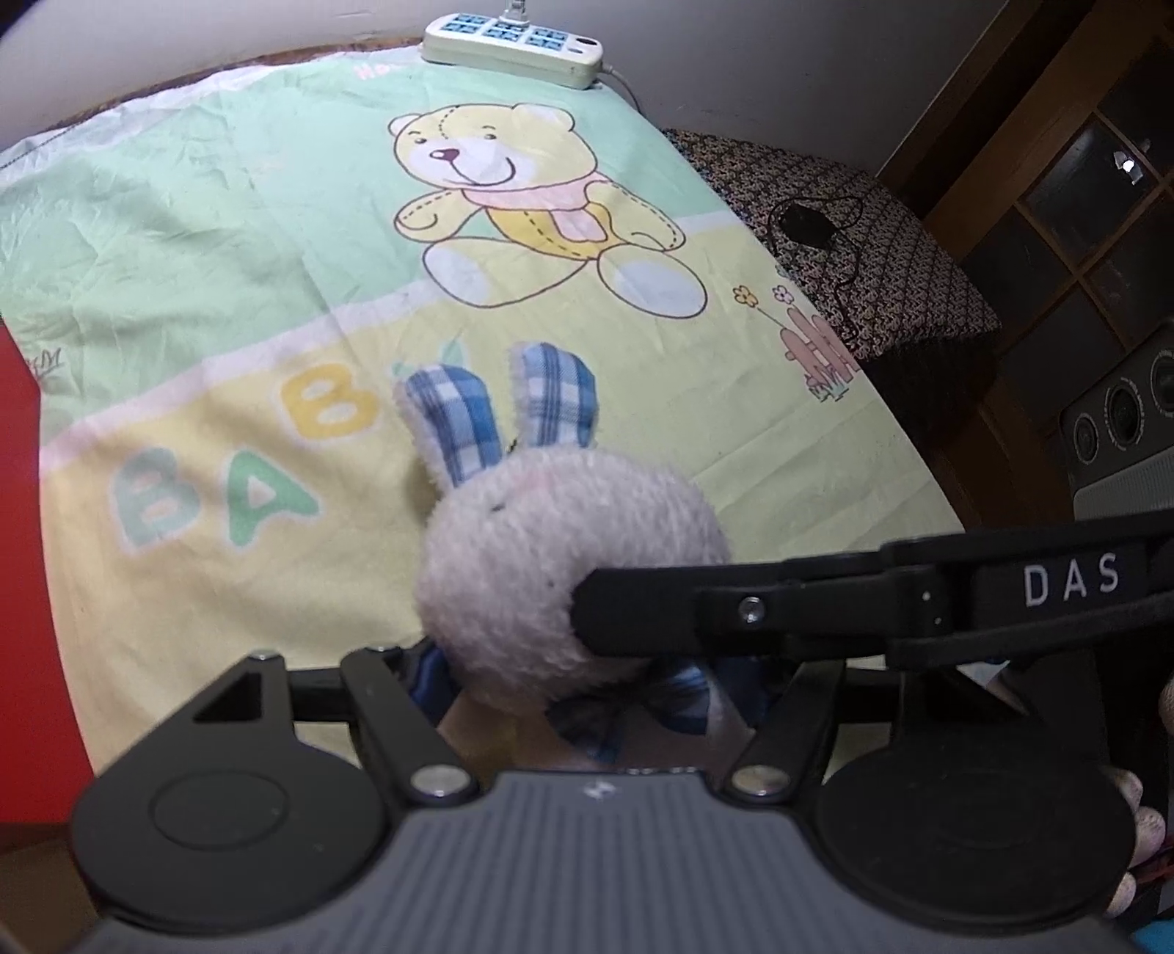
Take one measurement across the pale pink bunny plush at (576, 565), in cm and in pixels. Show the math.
Physical size ≈ 8.1 cm
Edges: (416, 585), (727, 547)
Apparent size = sqrt((727 - 416)^2 + (585 - 547)^2) = 313 px
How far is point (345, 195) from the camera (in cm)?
26.0
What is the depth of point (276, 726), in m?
0.07
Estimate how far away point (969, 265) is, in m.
1.07
